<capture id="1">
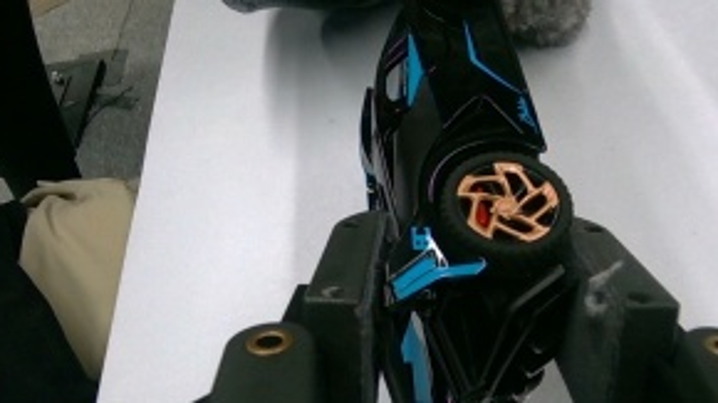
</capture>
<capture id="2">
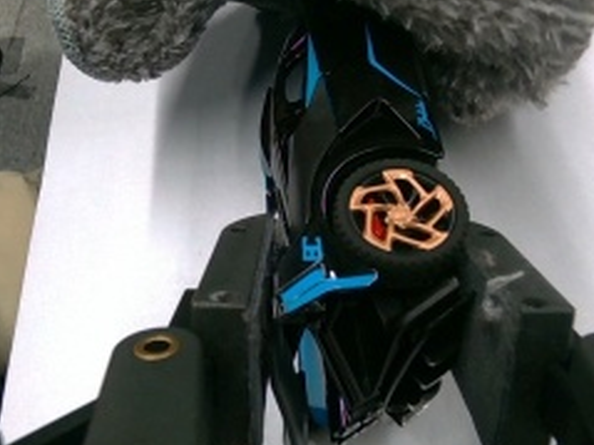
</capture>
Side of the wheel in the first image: right.
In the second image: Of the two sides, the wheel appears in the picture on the right.
